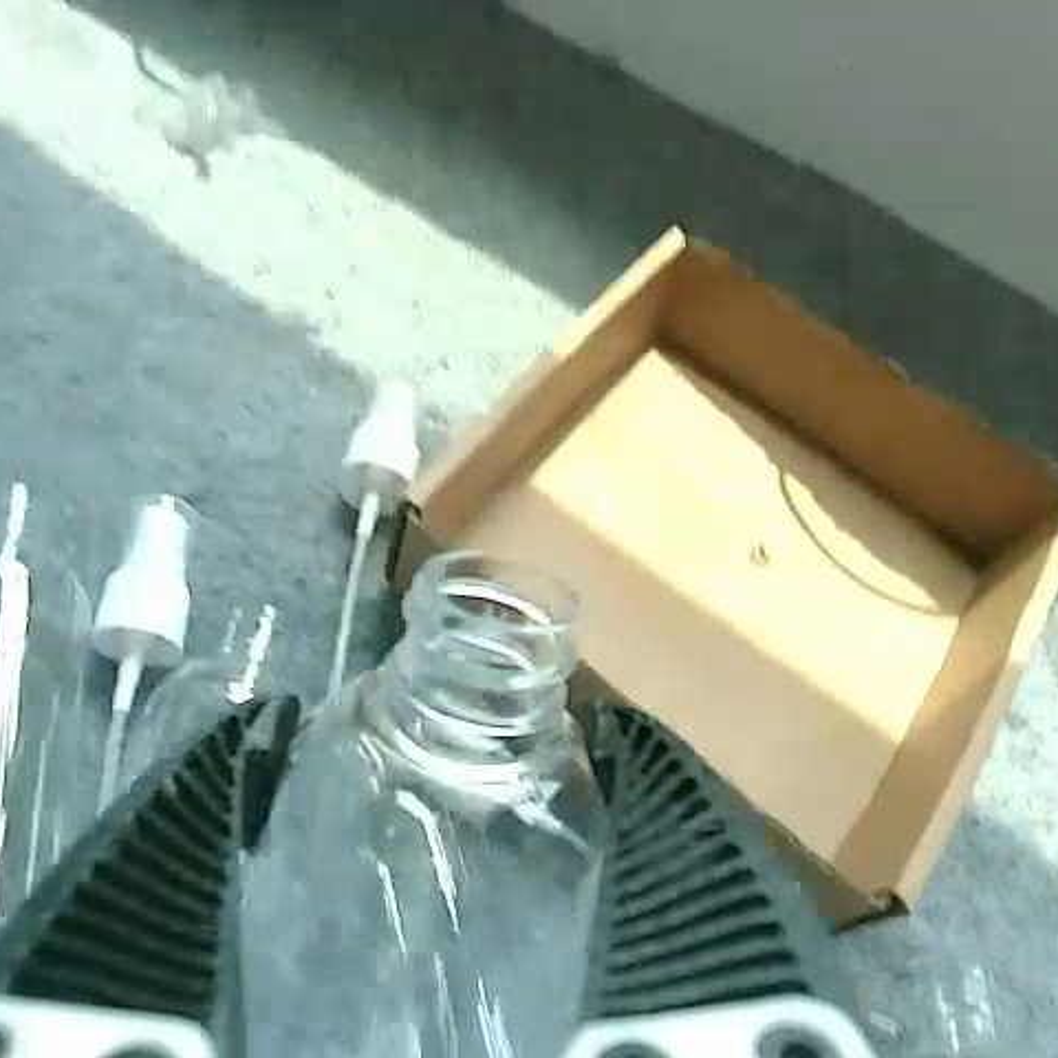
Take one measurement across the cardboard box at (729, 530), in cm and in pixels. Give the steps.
Actual span: about 15.7 cm
Opposite edges: (524, 374), (995, 732)
Span in the image = sqrt((995 - 524)^2 + (732 - 374)^2) = 592 px
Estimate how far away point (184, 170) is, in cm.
36.4
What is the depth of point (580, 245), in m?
0.39
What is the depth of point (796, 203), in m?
0.42
